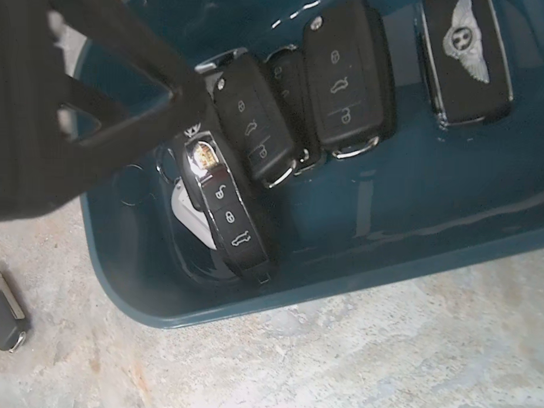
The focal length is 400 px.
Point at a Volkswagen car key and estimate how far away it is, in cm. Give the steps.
Pixel: (254, 125)
Edge pixels: (226, 64), (282, 181)
Span in pixels = √((282 - 226)² + (181 - 64)²) = 130 px
Actual span ≈ 6.9 cm
Distance = focal length · actual span / span in pixels = 400 · 6.9 / 130 = 21.2 cm
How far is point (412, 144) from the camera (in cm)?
19.9
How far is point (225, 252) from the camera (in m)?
0.22
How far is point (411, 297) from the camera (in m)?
0.20
